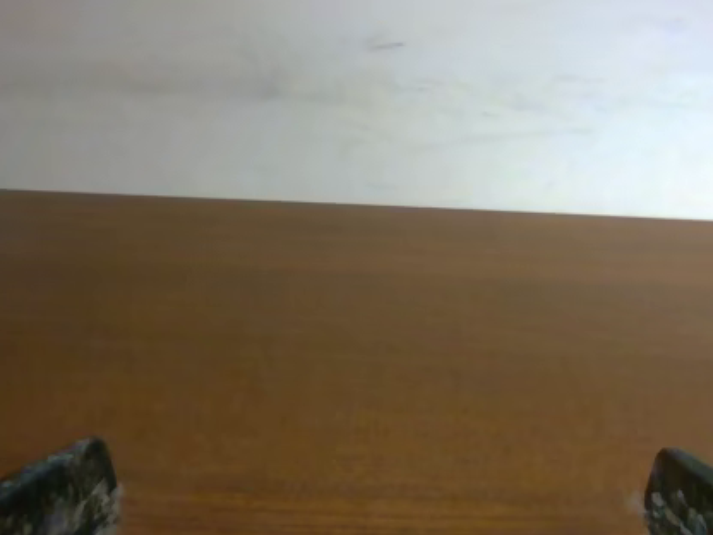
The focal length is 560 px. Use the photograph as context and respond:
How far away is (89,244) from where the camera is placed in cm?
56.1

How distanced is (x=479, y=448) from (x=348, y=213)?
35.3 cm

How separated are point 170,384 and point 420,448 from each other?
0.17 m

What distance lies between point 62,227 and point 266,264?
0.24m

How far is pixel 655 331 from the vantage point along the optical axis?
16.44 inches

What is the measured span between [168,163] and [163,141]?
0.03 metres

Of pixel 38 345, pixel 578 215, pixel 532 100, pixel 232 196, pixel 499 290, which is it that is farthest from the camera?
pixel 232 196

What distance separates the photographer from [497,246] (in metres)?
0.55

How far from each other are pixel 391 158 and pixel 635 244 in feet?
0.88

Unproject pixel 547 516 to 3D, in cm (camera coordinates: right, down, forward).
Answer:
(9.9, 12.9, 27.9)

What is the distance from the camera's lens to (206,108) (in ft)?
2.00

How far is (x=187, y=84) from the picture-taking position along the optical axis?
601 millimetres

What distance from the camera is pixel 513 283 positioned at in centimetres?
48.3

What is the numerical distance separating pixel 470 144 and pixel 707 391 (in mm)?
338

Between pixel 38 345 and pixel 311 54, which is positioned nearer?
pixel 38 345

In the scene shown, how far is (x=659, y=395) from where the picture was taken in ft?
1.17

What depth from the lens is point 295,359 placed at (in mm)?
398

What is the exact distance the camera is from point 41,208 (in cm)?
64.4

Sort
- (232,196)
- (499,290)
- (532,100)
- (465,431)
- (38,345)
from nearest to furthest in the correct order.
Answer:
(465,431) < (38,345) < (499,290) < (532,100) < (232,196)

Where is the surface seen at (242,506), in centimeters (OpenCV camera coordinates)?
(-5.9, 12.5, 29.2)

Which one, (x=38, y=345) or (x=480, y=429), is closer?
(x=480, y=429)

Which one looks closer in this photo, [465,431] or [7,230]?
[465,431]

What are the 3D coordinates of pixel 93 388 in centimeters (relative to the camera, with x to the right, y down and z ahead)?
(-17.2, 8.0, 37.5)
